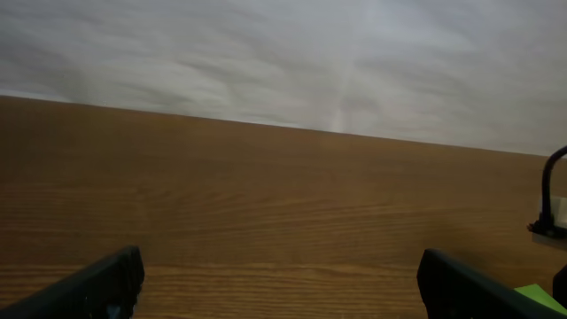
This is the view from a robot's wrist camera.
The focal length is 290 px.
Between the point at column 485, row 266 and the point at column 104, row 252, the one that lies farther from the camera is the point at column 485, row 266.
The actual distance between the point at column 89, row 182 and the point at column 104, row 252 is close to 5.1 inches.
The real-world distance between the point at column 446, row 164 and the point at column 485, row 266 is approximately 12.3 inches.
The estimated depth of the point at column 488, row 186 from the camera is 22.8 inches.
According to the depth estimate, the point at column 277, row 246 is 13.3 inches from the camera.
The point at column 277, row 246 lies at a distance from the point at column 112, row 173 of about 10.0 inches.
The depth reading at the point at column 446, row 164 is 25.1 inches.
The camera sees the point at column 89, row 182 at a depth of 14.8 inches.
